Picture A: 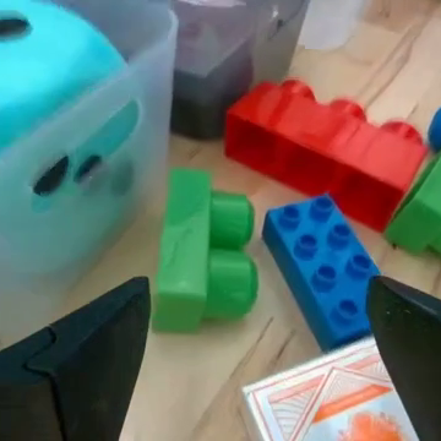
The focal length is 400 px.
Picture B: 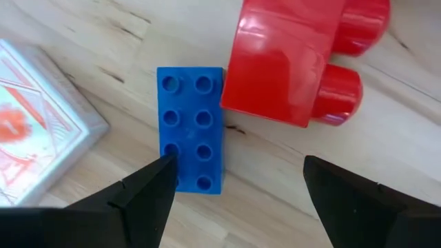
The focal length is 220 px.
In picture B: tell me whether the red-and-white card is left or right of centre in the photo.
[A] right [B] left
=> [B]
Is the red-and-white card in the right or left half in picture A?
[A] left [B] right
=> [B]
